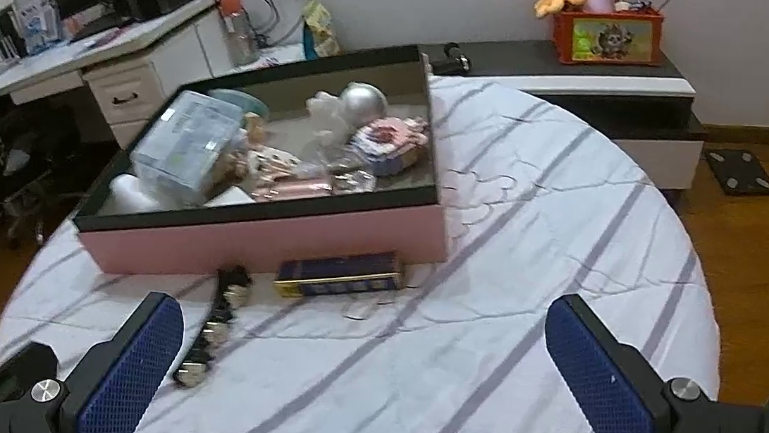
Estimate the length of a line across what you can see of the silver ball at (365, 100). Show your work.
Physical size ≈ 4.0 cm
Edge pixels: (342, 110), (383, 93)
Size in the image = √((383 - 342)² + (110 - 93)²) = 44 px
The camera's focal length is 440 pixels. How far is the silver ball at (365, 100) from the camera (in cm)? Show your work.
Depth = focal length × physical size / size in the image = 440 × 4.0 / 44 = 40.0 cm
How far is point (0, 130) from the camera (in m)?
1.337
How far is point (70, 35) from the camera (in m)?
1.682
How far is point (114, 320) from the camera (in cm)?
26.4
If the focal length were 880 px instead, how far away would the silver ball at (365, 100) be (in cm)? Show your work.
Depth = focal length × physical size / size in the image = 880 × 4.0 / 44 = 80.0 cm
